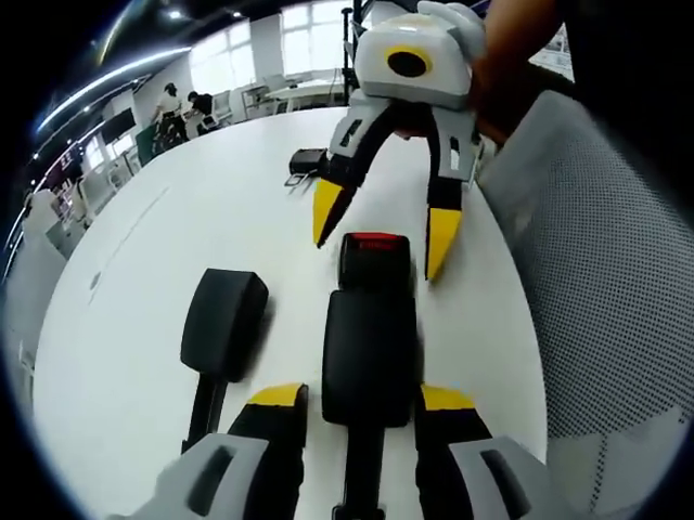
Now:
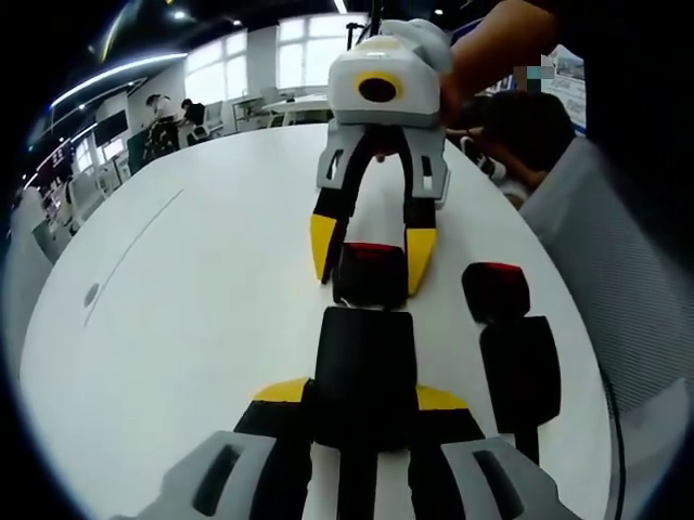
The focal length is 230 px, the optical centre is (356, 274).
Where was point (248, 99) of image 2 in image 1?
[256, 86]
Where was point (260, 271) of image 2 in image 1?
[192, 245]
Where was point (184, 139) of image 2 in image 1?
[194, 129]
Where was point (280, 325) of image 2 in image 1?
[189, 285]
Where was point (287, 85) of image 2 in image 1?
[294, 70]
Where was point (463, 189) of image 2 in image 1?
[412, 156]
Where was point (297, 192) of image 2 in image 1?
[243, 177]
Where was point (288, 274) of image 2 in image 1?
[207, 247]
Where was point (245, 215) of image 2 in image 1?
[199, 201]
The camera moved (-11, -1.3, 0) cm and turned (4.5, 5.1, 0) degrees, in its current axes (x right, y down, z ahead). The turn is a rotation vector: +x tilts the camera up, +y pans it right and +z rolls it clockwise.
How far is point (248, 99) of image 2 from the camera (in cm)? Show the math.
Same point in image 1: (256, 86)
Lens distortion: too large to triangulate
Estimated depth ≈ 272.5 cm
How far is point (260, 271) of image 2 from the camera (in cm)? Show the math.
Same point in image 1: (192, 245)
Lens distortion: too large to triangulate
Estimated depth ≈ 18.2 cm
